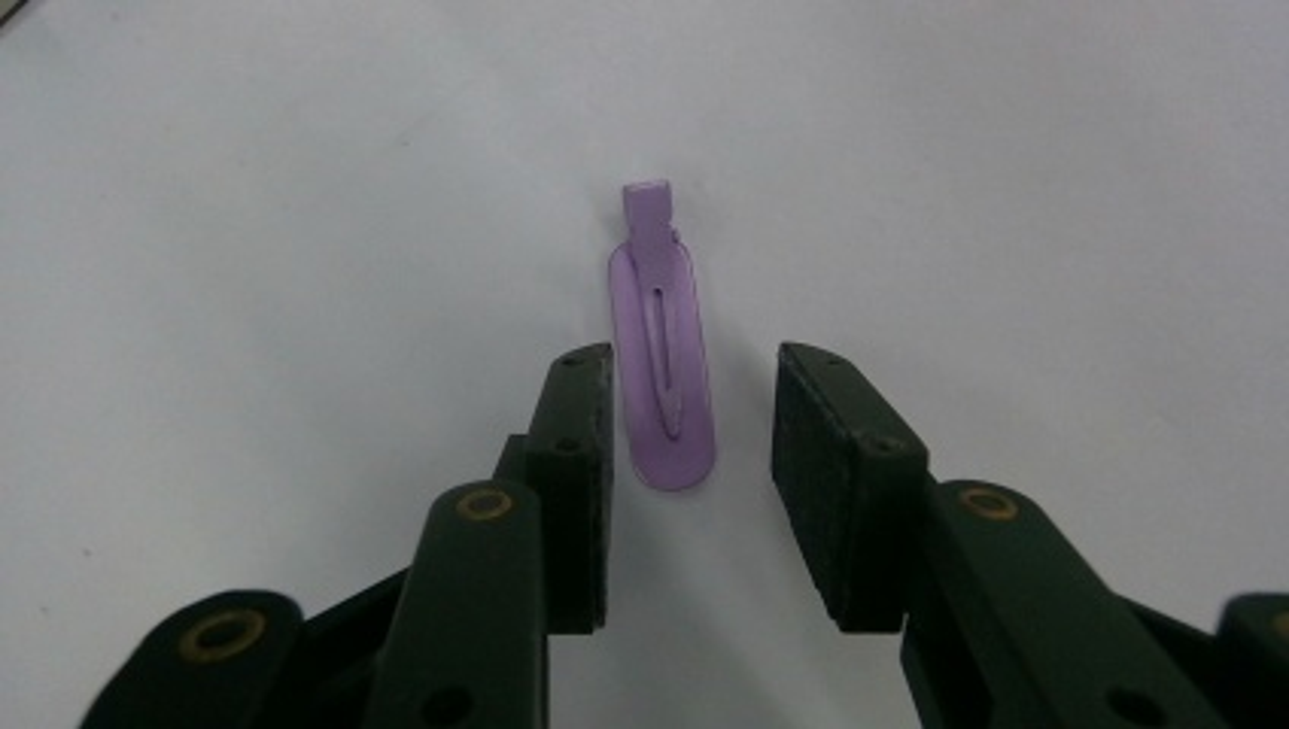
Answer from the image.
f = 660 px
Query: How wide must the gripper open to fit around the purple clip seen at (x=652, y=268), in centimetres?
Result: Roughly 1.4 cm.
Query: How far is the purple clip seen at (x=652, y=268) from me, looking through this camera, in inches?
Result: Roughly 4.5 in.
